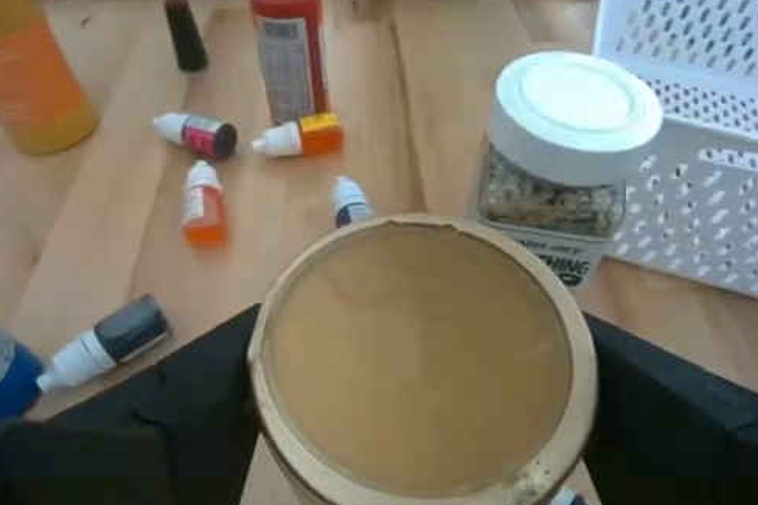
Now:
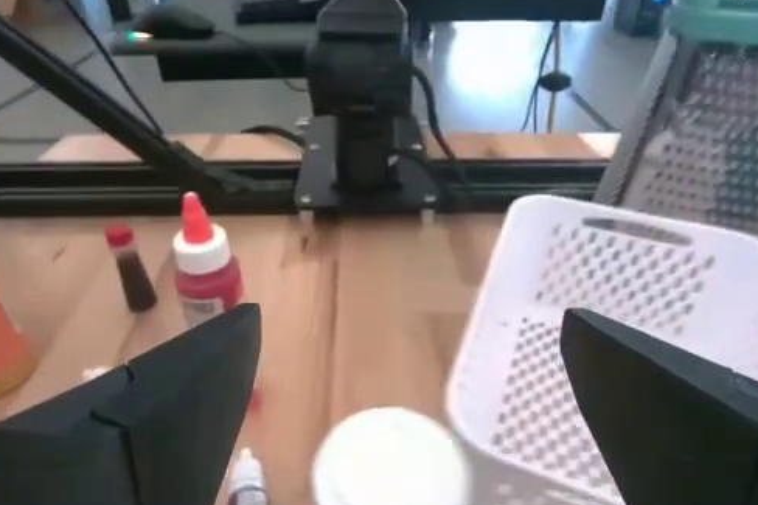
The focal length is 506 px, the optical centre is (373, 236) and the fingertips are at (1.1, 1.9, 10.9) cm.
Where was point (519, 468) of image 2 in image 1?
[701, 127]
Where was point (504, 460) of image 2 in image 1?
[686, 122]
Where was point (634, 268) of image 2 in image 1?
out of view
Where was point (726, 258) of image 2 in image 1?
out of view
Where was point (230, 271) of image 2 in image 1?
out of view
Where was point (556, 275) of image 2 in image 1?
[644, 17]
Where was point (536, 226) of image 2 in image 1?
out of view
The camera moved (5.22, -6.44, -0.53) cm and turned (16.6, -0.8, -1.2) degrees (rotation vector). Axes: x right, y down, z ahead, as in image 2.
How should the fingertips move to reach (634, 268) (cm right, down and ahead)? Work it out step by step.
Match in image 1: out of view, so can't triangulate
Depth ≈ 31.6 cm
Right of the camera = (x - centre x) · depth / focal length = (634 - 373) · 31.6 / 506 = 16.3 cm
Down from the camera = (y - centre y) · depth / focal length = (268 - 236) · 31.6 / 506 = 2.0 cm
Offset = (right, down, depth) - fingertips = (16.3, 2.0, 31.6) - (1.1, 1.9, 10.9) = (15.2, 0.1, 20.7) cm
Is that point where the fingertips would close? no
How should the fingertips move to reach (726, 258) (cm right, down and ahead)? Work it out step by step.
Match in image 1: out of view, so can't triangulate
Depth ≈ 29.1 cm
Right of the camera ≈ 20.5 cm
Down from the camera ≈ 1.3 cm
Offset = (right, down, depth) - fingertips = (20.5, 1.3, 29.1) - (1.1, 1.9, 10.9) = (19.4, -0.6, 18.2) cm
Is that point where the fingertips would close? no
